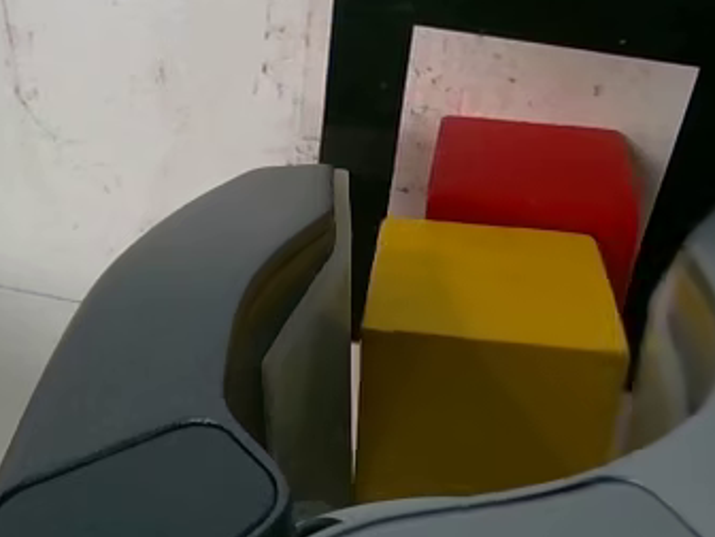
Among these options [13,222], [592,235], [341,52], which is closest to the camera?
[592,235]

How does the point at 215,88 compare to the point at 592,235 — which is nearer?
the point at 592,235

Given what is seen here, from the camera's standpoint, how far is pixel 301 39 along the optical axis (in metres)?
0.185

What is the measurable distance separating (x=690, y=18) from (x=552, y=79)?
29mm

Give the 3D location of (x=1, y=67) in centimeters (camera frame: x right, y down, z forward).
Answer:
(-8.8, -4.9, 20.0)

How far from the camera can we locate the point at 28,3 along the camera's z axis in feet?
0.625

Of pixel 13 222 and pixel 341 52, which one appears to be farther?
pixel 13 222

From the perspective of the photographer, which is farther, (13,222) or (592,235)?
(13,222)

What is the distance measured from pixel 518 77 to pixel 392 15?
0.030 meters

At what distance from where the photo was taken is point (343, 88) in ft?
0.624

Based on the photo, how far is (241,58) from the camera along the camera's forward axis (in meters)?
0.190

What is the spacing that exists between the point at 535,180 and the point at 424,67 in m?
0.040

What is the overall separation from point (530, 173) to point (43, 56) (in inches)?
4.67

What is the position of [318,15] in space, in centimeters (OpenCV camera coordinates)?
(-0.9, -5.5, 18.2)

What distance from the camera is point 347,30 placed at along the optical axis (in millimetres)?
183

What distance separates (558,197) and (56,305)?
15.0cm

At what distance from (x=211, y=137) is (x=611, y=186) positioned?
9.5cm

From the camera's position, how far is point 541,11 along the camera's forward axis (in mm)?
175

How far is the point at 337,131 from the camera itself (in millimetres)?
196

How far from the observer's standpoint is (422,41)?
18.2 cm

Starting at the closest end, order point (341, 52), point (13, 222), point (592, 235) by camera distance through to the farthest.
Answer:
point (592, 235), point (341, 52), point (13, 222)

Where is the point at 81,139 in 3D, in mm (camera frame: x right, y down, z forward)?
(-70, -33, 208)

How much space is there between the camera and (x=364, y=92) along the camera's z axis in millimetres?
190
